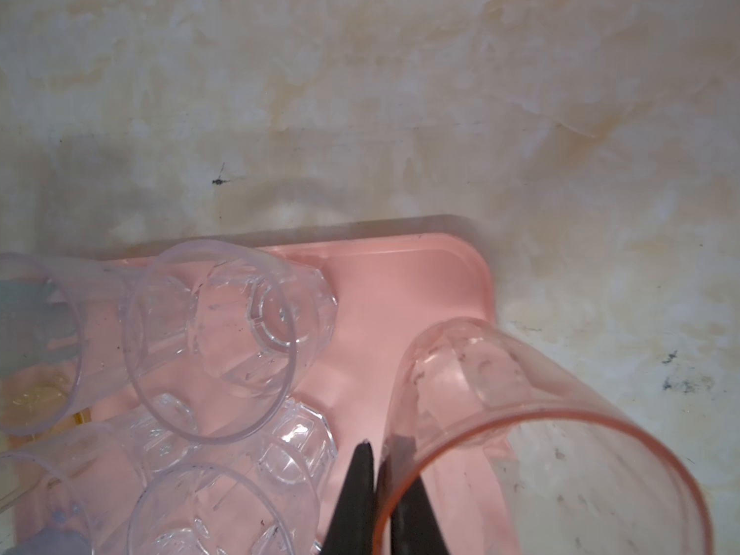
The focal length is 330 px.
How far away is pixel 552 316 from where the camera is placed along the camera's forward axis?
204mm

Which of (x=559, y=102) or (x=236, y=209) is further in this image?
(x=236, y=209)

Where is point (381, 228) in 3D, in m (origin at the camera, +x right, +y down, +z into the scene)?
(0.008, -0.031, 0.222)

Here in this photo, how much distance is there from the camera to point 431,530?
0.064 meters

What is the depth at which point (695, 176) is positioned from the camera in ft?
0.605

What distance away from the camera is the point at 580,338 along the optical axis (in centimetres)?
20.1

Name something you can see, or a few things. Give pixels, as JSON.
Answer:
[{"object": "pinkish tumbler", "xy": [562, 475]}]

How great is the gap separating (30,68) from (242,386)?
0.293m

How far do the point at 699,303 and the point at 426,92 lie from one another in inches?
8.00

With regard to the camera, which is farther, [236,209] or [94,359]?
[236,209]

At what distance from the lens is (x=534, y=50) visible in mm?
198

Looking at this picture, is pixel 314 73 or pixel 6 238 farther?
pixel 6 238

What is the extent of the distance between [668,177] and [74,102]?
0.421 m

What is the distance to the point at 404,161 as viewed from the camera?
217mm

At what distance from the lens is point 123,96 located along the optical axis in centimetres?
25.6

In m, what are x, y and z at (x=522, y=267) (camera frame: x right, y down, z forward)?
(0.096, -0.006, 0.206)

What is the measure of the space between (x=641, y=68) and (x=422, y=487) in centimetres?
24.5

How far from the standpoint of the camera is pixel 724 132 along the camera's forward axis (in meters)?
0.180
